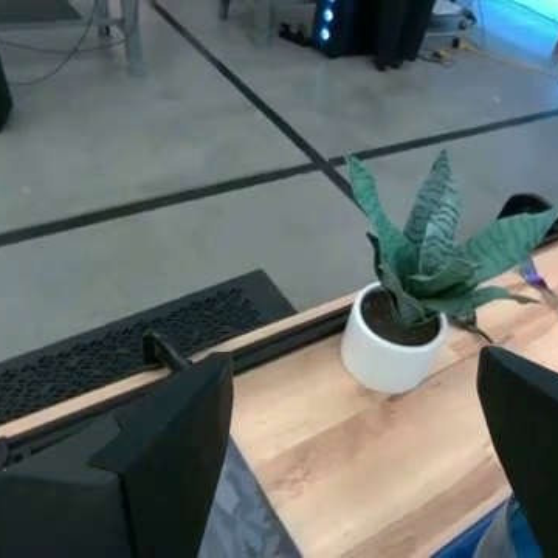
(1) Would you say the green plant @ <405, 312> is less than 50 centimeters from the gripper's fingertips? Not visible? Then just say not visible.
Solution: yes
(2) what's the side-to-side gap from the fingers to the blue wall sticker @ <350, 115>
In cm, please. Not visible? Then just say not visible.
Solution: not visible
